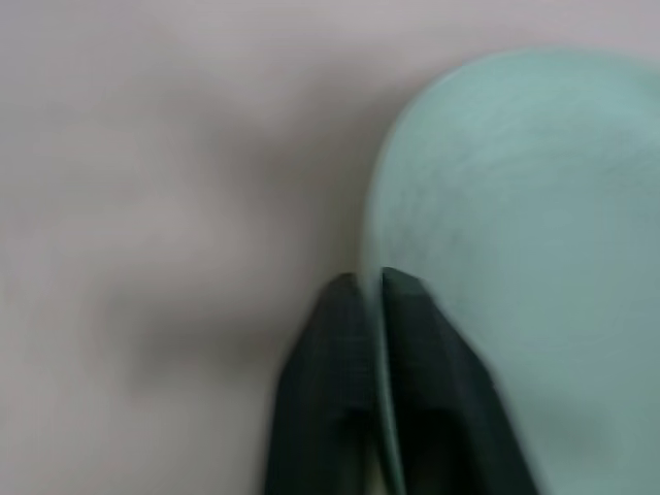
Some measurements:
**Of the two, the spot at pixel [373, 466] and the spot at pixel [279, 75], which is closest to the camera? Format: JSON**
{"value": "spot at pixel [373, 466]"}

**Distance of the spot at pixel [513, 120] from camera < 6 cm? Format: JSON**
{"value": false}

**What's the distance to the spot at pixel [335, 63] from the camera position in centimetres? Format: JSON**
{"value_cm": 13}

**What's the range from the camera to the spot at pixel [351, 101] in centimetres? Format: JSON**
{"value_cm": 13}

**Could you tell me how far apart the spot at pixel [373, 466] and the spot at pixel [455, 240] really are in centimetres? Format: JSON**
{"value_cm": 8}

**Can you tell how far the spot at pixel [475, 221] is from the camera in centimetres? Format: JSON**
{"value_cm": 13}

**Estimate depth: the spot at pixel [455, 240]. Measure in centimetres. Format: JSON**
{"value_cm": 13}

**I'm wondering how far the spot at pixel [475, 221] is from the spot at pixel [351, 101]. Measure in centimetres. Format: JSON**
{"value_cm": 6}

